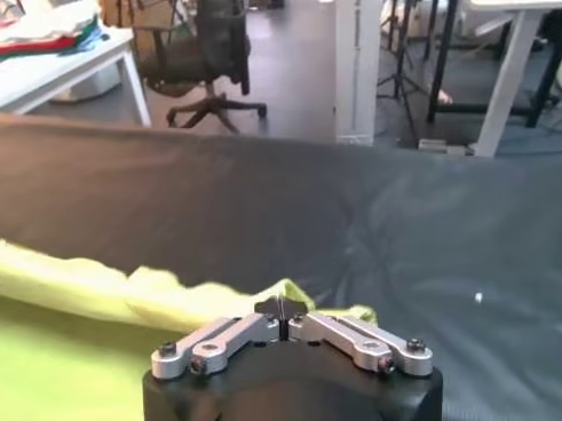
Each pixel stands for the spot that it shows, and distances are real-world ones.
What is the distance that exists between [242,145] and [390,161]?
0.654 ft

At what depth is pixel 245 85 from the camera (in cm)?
201.4

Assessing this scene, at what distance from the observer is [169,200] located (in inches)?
17.42

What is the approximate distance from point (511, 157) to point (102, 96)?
2.621m

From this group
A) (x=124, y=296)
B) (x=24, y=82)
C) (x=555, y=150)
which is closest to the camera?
(x=124, y=296)

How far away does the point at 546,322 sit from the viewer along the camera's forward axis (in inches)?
11.67

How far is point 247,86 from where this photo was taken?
2.039 m

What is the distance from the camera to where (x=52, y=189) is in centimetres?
47.8

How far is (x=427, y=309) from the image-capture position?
311mm

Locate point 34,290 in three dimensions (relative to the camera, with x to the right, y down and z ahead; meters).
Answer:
(-0.179, 0.058, 0.262)

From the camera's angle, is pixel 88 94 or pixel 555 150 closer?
pixel 555 150

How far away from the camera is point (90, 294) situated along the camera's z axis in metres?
0.251

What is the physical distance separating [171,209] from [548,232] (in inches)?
15.23

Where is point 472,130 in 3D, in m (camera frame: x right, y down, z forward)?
(0.986, -0.411, 2.004)

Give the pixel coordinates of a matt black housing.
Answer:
(293, 383)

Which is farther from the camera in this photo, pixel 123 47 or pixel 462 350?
pixel 123 47

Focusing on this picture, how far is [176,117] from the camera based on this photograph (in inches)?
93.69

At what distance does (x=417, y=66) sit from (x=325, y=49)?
856 millimetres
